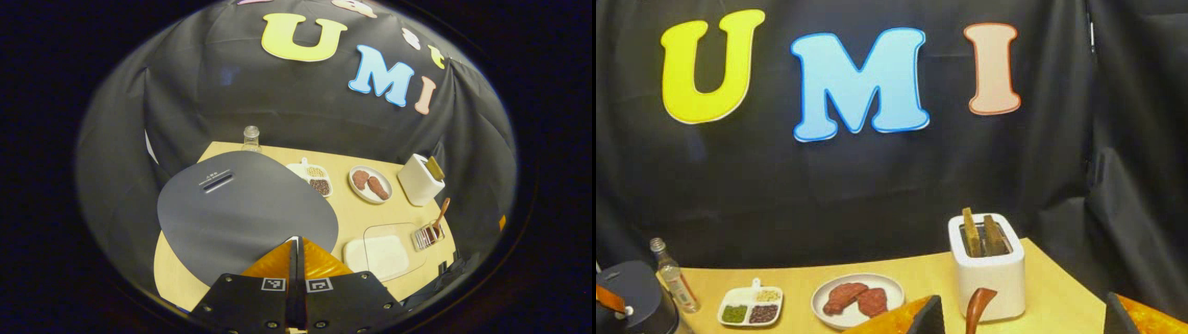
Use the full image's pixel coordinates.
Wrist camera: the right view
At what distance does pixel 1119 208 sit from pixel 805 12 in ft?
3.661

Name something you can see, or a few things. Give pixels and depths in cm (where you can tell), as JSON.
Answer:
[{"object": "wooden spoon", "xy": [974, 332], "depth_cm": 37.7}, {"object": "small clear bottle", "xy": [670, 274]}, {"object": "white toaster", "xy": [988, 264], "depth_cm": 50.6}]

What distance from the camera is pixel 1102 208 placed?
859 mm

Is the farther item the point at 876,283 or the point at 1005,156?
the point at 1005,156

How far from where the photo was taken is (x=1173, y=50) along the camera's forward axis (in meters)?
0.591

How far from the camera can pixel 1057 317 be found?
0.494m

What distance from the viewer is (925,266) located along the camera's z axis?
79.8 centimetres

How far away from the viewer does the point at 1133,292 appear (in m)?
0.730

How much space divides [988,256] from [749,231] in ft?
2.222

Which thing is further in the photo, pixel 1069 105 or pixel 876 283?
pixel 1069 105

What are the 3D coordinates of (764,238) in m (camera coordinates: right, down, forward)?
(-0.380, 0.217, 0.888)

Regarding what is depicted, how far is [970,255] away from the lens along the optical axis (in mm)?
538

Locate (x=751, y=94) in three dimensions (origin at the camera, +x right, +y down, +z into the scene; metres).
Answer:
(-0.395, -0.203, 0.822)

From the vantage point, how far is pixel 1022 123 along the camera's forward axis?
96.0 cm

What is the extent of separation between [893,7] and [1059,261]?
1019mm

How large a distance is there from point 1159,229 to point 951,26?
0.904 m

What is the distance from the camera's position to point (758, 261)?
89.4cm
